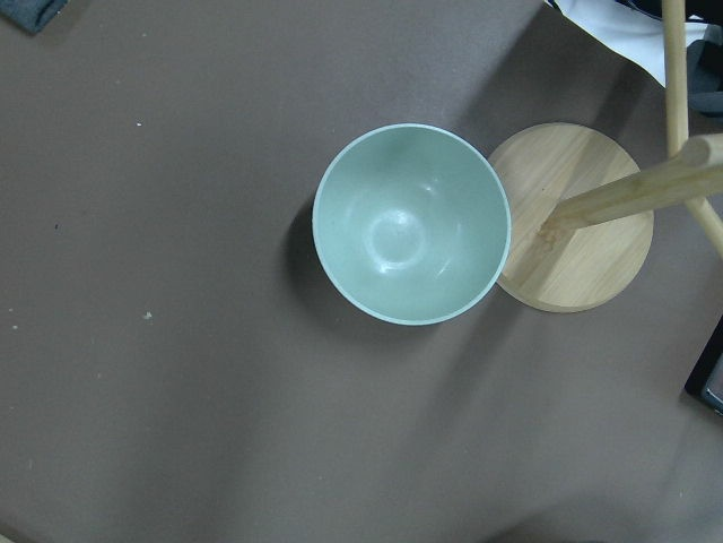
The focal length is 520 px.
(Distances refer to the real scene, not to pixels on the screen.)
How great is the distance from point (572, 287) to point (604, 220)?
7.0 centimetres

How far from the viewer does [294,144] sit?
1.294 feet

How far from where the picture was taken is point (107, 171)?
374 millimetres

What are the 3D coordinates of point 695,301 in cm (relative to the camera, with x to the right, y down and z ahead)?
(27.5, 2.6, 43.1)

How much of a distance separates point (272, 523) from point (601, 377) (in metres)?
0.274

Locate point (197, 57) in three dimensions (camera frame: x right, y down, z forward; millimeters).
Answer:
(-123, -158, 389)

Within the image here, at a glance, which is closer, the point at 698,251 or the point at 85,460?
the point at 85,460

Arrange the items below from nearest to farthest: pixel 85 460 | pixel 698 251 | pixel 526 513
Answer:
pixel 85 460 < pixel 526 513 < pixel 698 251

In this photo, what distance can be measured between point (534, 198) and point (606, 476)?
22.5 centimetres

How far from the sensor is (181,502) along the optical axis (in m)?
0.365

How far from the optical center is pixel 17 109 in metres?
0.369

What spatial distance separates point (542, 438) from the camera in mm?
404

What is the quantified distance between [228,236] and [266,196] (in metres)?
0.041

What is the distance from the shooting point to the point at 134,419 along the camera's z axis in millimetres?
365

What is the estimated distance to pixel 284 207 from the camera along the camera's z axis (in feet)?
1.279

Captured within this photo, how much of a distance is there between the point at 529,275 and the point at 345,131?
0.179m

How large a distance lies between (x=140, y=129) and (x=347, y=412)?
0.256 m

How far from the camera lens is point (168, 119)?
0.383 metres

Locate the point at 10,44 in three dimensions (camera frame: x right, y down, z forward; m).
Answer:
(-0.252, -0.161, 0.371)

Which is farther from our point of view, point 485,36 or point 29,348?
point 485,36

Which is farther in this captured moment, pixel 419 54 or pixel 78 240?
pixel 419 54

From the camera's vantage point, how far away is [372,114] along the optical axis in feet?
1.327

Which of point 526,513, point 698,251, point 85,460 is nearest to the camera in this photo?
point 85,460
